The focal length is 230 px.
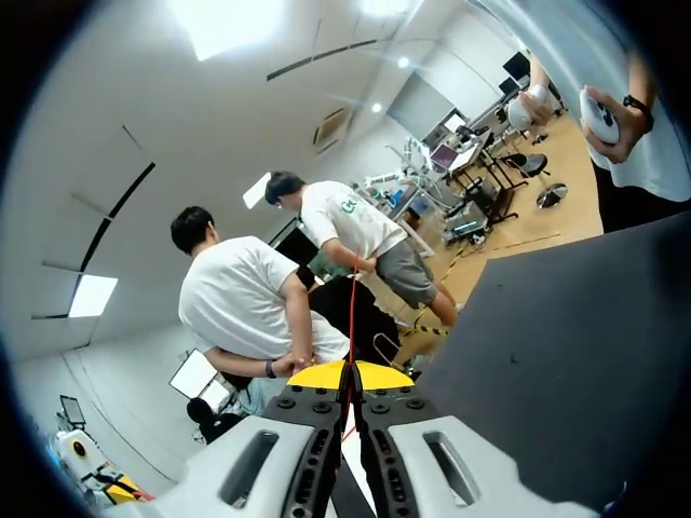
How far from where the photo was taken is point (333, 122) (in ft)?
10.976

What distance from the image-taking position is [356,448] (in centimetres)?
25.1

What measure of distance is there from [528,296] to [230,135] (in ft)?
8.256

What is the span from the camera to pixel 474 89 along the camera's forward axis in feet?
9.841

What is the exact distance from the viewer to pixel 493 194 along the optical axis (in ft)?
7.102

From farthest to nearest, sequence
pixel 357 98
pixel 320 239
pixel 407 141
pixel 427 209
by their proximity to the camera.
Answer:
pixel 427 209, pixel 357 98, pixel 407 141, pixel 320 239

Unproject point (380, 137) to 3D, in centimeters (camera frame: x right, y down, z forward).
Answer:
(70.6, -307.7, 491.6)

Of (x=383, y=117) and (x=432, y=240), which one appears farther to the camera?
(x=383, y=117)

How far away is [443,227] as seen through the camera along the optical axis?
3006 mm

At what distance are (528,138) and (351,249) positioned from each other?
372.4cm

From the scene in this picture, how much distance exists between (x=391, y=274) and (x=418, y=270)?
17.3cm

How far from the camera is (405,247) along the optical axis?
126.2cm

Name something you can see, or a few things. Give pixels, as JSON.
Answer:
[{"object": "tape", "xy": [352, 313]}]

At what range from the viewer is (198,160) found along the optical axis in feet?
5.415

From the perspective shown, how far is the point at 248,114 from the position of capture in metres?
1.742

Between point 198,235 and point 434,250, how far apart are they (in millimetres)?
2843

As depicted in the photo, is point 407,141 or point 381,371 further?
point 407,141

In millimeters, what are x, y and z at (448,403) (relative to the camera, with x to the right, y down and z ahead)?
(170, 244, 317)
